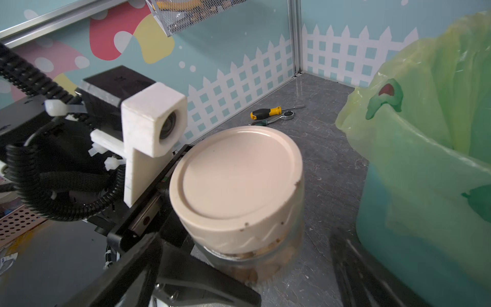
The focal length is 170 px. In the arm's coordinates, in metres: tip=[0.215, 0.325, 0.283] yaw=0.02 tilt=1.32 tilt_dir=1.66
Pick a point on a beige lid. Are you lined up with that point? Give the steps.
Beige lid: at (237, 178)
Going straight down, the gripper lands at: (242, 246)
Error right in the image ≈ 0.004 m
Error up in the image ≈ 0.028 m
Image right, in the arm's axes = (cos(yaw), sin(yaw)) = (cos(0.02), sin(0.02)) = (1.000, 0.020)
Image up, in the arm's axes = (-sin(yaw), cos(yaw)) = (-0.020, 1.000)
Move = error right × image right + error up × image up = 0.004 × (1.000, 0.020) + 0.028 × (-0.020, 1.000) = (0.003, 0.028) m
Goal = tip + move = (0.215, 0.325) + (0.003, 0.028) = (0.218, 0.353) m
Distance to move = √(0.003² + 0.028²) = 0.028 m
Lined up (within 0.02 m)? 0.028 ≥ 0.02, so no
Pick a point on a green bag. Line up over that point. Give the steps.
Green bag: at (438, 106)
Going straight down, the gripper lands at: (242, 246)
Error right in the image ≈ 0.189 m
Error up in the image ≈ 0.114 m
Image right, in the arm's axes = (cos(yaw), sin(yaw)) = (cos(0.02), sin(0.02)) = (1.000, 0.020)
Image up, in the arm's axes = (-sin(yaw), cos(yaw)) = (-0.020, 1.000)
Move = error right × image right + error up × image up = 0.189 × (1.000, 0.020) + 0.114 × (-0.020, 1.000) = (0.187, 0.118) m
Goal = tip + move = (0.215, 0.325) + (0.187, 0.118) = (0.402, 0.443) m
Distance to move = √(0.187² + 0.118²) = 0.221 m
Lined up before the move (within 0.02 m)? 0.221 ≥ 0.02, so no
